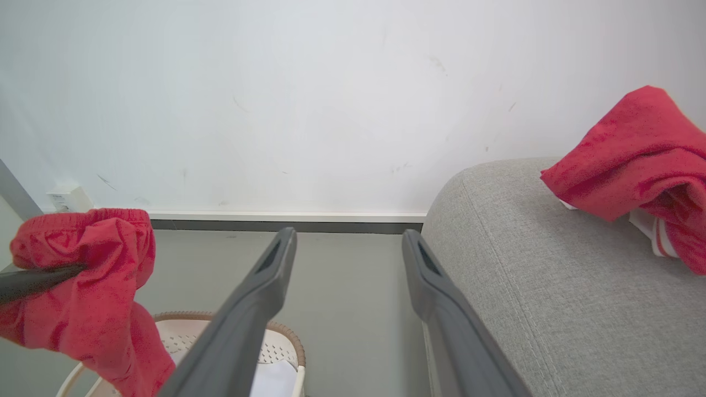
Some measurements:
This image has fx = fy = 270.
- pixel (x=416, y=165) z-depth: 64.1 cm
- seat visible: Y
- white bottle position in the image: not in frame
